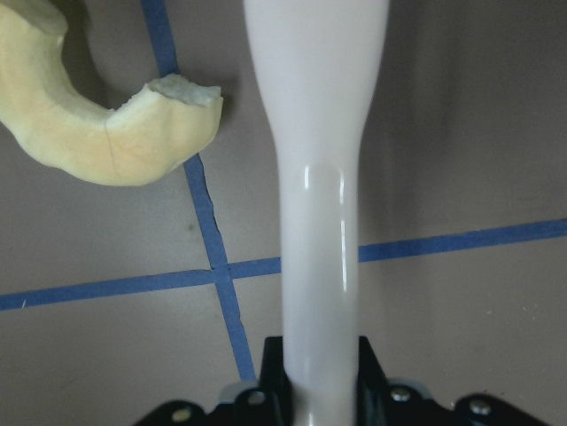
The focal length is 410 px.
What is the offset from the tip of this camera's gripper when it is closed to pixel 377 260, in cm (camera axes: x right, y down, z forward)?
(3.7, -3.4, 5.6)

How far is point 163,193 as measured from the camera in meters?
0.207

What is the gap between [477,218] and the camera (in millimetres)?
205

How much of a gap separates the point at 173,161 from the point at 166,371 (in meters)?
0.142

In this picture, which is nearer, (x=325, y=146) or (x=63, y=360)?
(x=325, y=146)

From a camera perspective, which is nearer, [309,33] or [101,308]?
[309,33]

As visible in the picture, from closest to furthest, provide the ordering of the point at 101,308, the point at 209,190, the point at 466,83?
the point at 466,83
the point at 209,190
the point at 101,308

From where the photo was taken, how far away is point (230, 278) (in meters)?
0.224

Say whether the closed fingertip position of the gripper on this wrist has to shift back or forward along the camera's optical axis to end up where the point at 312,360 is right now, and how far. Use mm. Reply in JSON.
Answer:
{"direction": "back", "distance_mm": 43}

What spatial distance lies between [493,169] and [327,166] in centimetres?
12.0

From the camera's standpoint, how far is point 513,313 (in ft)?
0.738

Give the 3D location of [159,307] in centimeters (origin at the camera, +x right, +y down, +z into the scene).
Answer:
(-7.1, 5.3, 23.4)

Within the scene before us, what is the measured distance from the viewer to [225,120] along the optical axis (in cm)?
19.2

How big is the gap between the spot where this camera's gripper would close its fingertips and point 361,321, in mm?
77

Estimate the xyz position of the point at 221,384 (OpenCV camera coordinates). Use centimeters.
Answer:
(-3.9, 10.5, 25.4)

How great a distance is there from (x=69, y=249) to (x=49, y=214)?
0.85 inches

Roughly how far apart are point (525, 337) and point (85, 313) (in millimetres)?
252

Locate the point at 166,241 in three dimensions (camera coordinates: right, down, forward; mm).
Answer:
(-62, 14, 217)

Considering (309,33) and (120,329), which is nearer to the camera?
(309,33)

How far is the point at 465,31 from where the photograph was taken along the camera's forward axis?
17.3 cm

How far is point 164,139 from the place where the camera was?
170mm

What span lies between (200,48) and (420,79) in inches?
3.84

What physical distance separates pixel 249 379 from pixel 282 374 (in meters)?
0.132

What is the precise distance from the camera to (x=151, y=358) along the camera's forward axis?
9.78 inches

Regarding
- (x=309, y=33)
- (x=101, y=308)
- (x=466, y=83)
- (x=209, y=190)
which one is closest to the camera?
(x=309, y=33)

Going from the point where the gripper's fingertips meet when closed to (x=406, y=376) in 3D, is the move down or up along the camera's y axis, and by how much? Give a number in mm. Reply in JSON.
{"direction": "down", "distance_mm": 39}

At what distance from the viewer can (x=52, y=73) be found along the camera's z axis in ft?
0.545
